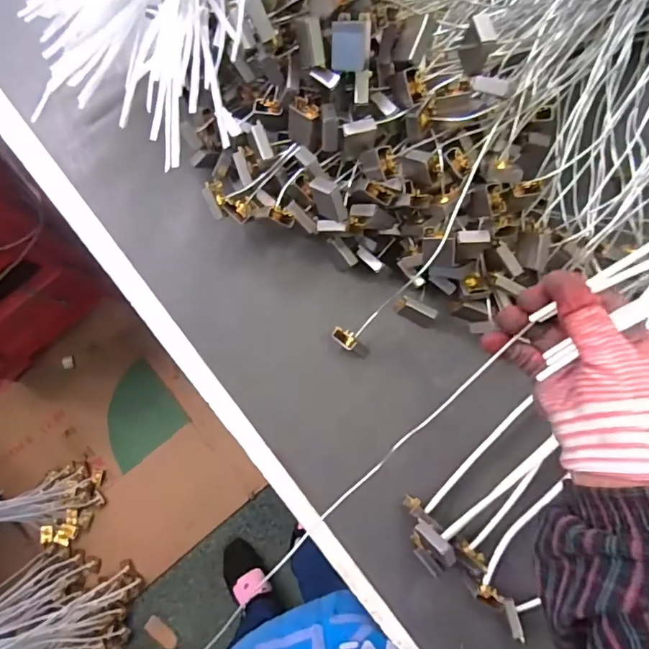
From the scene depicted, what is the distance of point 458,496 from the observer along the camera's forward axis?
47.1cm

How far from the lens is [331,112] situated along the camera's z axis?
0.368 metres

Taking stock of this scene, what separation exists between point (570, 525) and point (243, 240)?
35.7cm

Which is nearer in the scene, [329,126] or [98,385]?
[329,126]

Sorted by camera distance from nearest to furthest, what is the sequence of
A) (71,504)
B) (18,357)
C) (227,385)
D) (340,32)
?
(340,32) → (227,385) → (18,357) → (71,504)

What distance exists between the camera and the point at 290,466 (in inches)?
18.19

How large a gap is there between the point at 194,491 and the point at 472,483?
0.840 metres

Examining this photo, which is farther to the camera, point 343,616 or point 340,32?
point 343,616

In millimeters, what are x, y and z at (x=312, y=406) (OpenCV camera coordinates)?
(-16, 81, 474)

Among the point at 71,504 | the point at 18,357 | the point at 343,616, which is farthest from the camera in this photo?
the point at 71,504

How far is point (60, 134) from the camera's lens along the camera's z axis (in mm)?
454

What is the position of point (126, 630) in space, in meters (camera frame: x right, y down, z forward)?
(-0.465, 0.708, 1.061)

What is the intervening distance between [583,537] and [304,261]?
32.0cm

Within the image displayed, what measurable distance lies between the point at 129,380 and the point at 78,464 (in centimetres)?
23.2

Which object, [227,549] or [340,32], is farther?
[227,549]

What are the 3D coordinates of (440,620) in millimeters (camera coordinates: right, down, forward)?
(104, 278, 468)

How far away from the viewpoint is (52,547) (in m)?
1.046

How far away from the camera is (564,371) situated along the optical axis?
350mm

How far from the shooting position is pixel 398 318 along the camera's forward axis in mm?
496

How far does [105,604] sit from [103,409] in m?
0.433

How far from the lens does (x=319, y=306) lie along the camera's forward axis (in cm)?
49.0

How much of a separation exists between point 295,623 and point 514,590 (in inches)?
15.17

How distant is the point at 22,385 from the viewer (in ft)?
3.633
